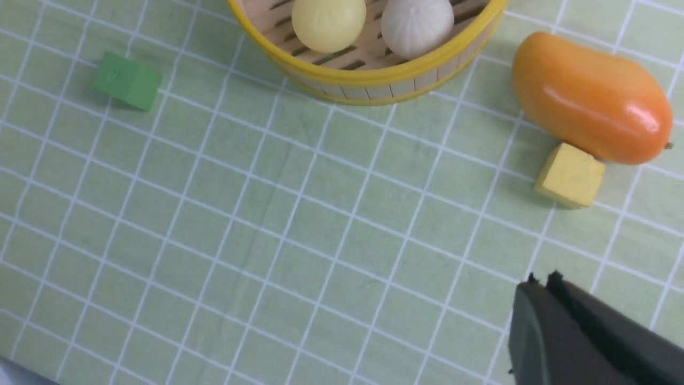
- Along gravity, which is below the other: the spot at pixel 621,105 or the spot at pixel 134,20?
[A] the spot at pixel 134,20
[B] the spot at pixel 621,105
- [A]
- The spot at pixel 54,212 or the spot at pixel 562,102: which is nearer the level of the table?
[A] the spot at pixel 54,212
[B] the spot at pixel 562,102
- [A]
